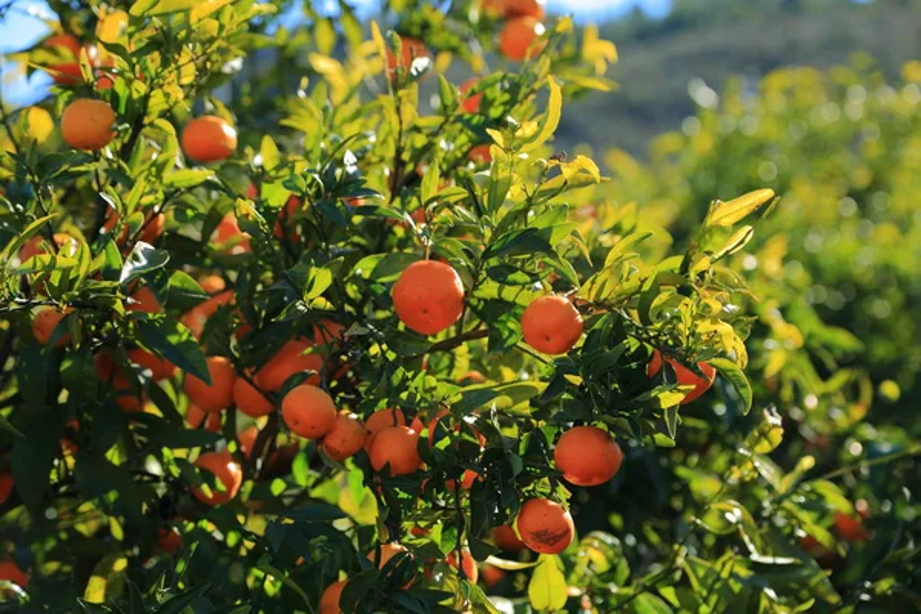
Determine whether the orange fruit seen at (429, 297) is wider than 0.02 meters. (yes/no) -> yes
